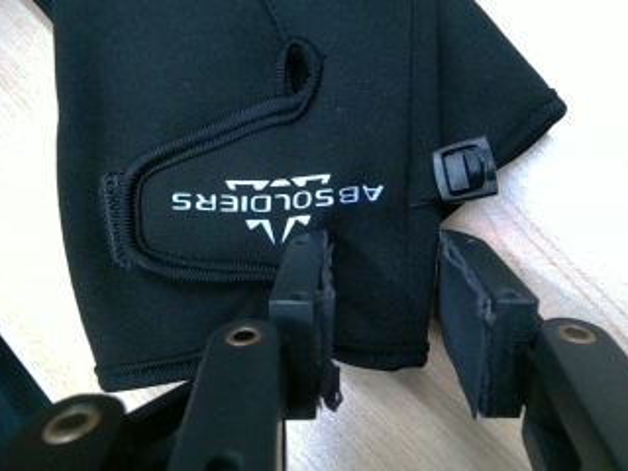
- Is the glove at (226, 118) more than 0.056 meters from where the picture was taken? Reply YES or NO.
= YES
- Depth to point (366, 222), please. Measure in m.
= 0.092
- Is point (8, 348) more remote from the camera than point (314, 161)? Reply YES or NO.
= YES
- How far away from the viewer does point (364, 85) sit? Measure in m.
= 0.091
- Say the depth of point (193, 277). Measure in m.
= 0.094
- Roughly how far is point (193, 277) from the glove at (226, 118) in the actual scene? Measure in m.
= 0.036
